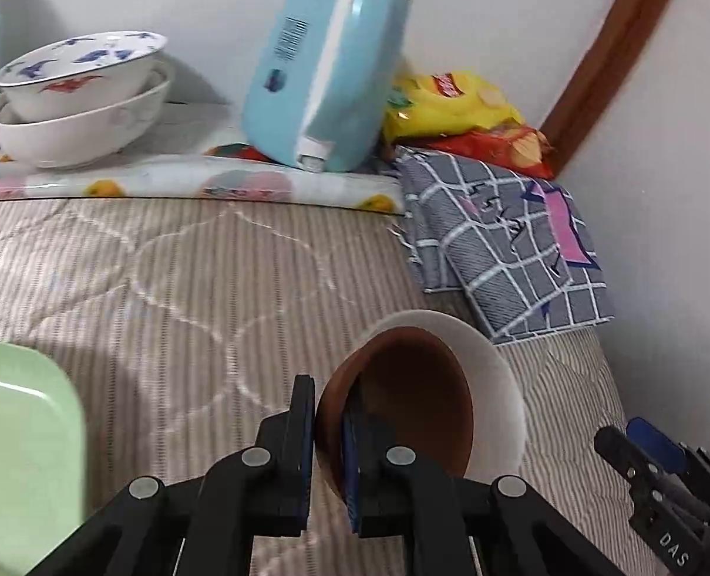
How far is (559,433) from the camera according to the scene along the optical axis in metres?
0.275

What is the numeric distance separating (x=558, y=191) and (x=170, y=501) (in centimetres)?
49.6

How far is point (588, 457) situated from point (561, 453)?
48mm

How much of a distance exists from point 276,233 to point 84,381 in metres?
0.189

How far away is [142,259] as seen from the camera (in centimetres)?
23.5

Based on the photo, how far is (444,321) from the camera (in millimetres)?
221

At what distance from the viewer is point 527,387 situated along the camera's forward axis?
0.964 ft

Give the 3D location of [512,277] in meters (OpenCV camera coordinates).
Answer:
(0.126, -0.009, 0.269)

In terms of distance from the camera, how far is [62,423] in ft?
0.454

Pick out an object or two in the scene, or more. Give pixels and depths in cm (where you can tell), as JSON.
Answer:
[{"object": "fruit-print sheet", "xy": [142, 181], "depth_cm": 25.3}, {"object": "light blue kettle", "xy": [325, 75]}]

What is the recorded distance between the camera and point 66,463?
13.0 cm

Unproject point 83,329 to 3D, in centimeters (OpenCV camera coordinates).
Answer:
(-17.7, 2.7, 18.7)

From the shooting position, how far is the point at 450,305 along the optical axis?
31.6cm

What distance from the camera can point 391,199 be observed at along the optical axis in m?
0.335

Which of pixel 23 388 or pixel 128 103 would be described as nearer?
pixel 23 388

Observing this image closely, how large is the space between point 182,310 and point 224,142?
0.211 meters

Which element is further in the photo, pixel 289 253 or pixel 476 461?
pixel 289 253

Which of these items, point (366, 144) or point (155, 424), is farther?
point (366, 144)
